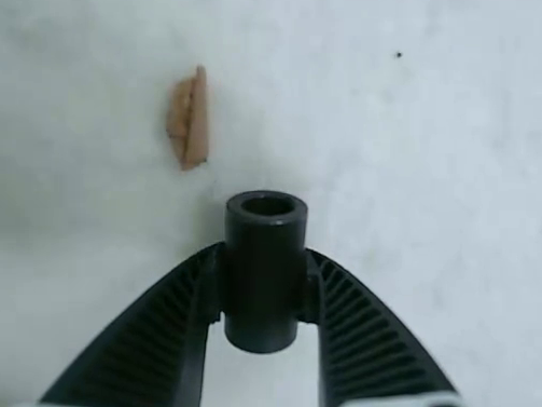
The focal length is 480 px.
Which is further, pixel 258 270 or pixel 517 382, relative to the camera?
pixel 517 382

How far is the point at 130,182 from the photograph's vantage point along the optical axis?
4.69 inches

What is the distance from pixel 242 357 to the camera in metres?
0.138

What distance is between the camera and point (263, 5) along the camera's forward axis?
106mm

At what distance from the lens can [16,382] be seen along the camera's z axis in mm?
139

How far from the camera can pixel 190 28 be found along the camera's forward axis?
10.8 cm

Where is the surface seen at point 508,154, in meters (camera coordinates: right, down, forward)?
(0.058, -0.012, 0.119)

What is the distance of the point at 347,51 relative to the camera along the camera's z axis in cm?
11.0

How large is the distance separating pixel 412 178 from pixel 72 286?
9.2 cm

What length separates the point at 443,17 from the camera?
0.108 meters

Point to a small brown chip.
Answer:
(189, 118)

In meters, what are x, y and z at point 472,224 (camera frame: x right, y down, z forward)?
(0.052, 0.005, 0.124)

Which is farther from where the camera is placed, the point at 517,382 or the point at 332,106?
the point at 517,382

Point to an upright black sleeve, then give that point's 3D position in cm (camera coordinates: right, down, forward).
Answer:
(265, 263), at (-0.1, 1.4, 10.9)

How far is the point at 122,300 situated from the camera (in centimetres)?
13.0

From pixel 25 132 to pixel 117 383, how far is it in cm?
6.4

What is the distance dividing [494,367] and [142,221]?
10.8 centimetres

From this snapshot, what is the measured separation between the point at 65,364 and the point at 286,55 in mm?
102
